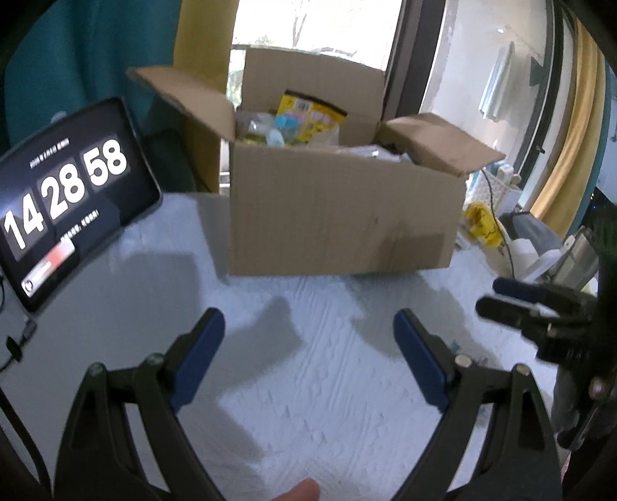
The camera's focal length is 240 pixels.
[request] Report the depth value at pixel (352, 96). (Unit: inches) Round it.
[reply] 13
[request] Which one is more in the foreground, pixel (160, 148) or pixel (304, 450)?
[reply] pixel (304, 450)
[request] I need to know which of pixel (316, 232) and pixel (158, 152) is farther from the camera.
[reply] pixel (158, 152)
